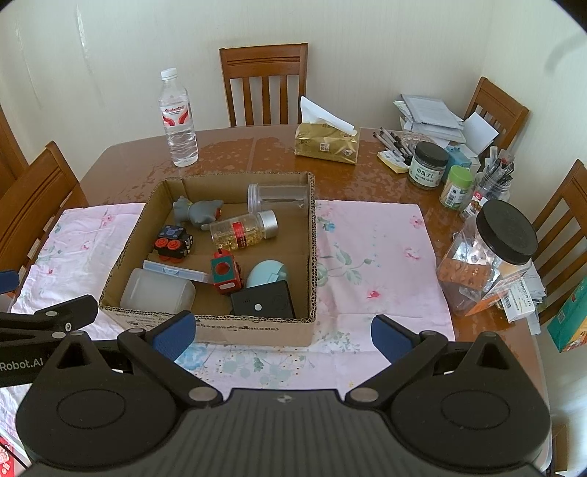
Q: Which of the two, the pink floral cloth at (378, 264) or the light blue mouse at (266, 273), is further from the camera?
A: The pink floral cloth is farther.
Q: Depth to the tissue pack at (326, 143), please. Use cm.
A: Approximately 52 cm.
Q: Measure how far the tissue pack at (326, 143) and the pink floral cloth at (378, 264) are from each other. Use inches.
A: It's about 11 in.
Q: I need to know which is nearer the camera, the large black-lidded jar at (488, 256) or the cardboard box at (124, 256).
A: The large black-lidded jar is closer.
